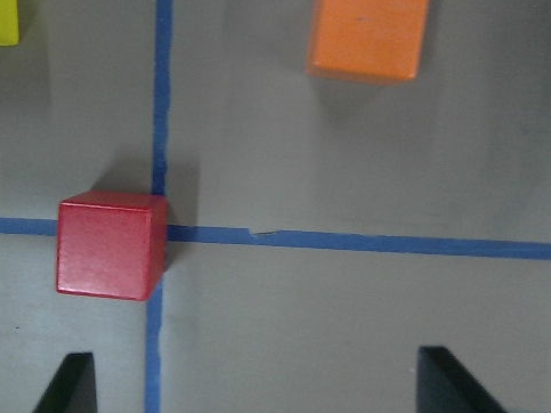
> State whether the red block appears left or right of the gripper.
Left.
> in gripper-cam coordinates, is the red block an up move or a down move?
Up.
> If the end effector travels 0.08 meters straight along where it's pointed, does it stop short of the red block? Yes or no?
Yes.
